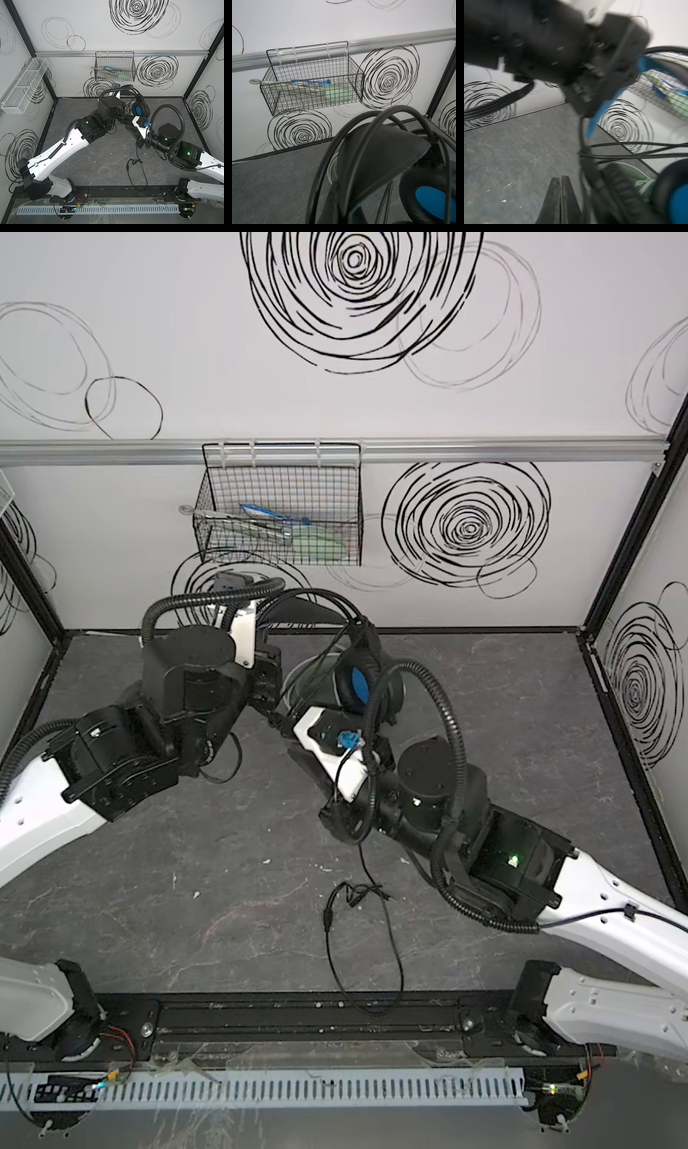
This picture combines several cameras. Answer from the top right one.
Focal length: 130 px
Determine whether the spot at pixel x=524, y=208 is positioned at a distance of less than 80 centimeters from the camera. Yes
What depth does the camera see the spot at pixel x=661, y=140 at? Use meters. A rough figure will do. Close to 0.61 meters.
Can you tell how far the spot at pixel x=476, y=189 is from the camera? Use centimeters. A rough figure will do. Close to 36 centimeters.
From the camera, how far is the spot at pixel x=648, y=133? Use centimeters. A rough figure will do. The camera is 64 centimeters from the spot at pixel x=648, y=133.
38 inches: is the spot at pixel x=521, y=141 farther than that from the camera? No
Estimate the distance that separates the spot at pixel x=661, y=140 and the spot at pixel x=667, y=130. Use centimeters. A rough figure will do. 5 centimeters
